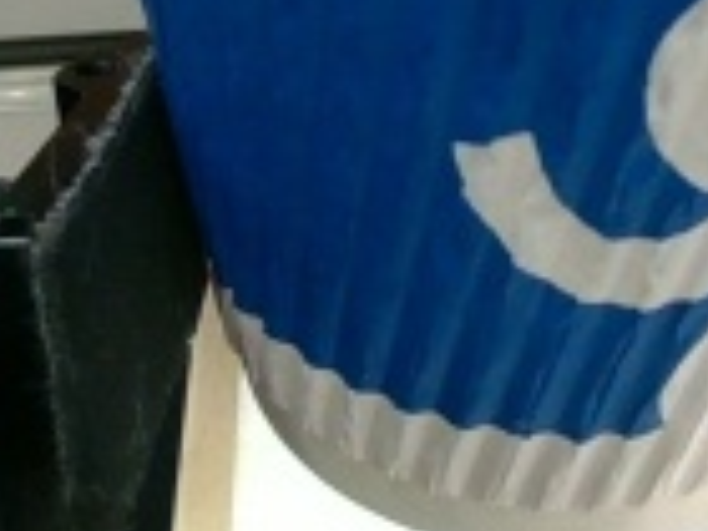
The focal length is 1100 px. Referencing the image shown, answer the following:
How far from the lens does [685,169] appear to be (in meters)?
0.07

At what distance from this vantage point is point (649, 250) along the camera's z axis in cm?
7.1

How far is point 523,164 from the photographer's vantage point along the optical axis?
0.222ft

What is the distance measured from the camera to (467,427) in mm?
84

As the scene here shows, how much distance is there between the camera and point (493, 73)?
0.209ft

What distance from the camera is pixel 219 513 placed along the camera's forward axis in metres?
0.25

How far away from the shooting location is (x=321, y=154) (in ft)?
0.24

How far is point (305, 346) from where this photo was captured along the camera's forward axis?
0.284ft

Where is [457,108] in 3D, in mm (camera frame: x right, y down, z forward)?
(6, -10, 66)

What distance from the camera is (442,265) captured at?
7.5 centimetres

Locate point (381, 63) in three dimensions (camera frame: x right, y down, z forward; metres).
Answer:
(0.002, -0.012, 0.065)

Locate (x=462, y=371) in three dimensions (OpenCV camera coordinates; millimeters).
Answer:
(8, 8, 80)
